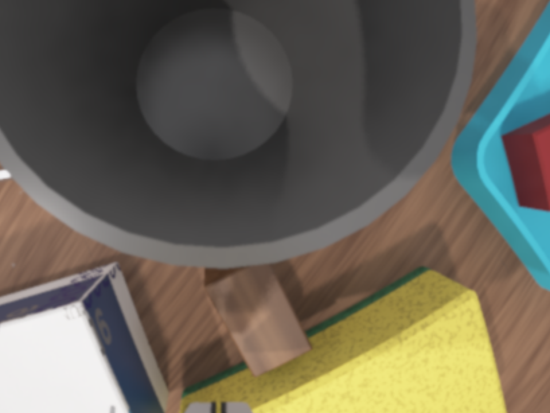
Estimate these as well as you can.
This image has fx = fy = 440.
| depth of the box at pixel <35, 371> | 9.9 cm. |
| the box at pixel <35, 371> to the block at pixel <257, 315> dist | 6.6 cm. |
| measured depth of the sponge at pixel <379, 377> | 12.4 cm. |
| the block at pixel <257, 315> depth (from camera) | 12.7 cm. |
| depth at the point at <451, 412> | 13.1 cm. |
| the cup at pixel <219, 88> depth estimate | 14.2 cm. |
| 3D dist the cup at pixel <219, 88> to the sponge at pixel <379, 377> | 10.7 cm. |
